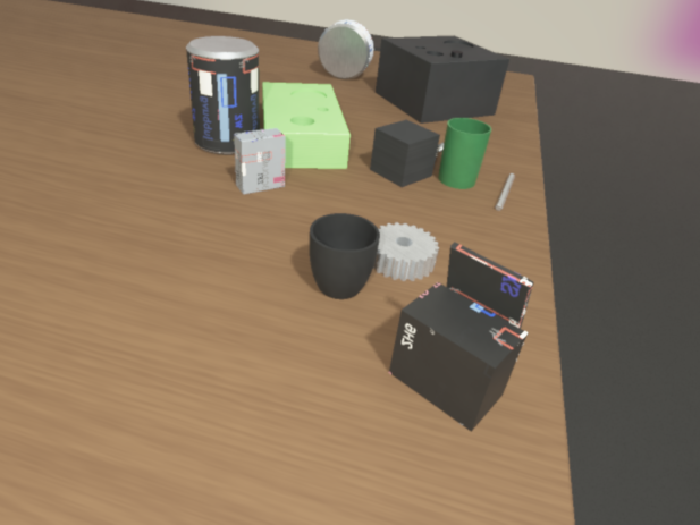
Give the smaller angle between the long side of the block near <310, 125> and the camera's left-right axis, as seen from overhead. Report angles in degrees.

81

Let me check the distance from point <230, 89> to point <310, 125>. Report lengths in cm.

9.0

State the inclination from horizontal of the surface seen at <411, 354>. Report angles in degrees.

90

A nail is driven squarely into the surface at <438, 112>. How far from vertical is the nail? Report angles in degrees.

90

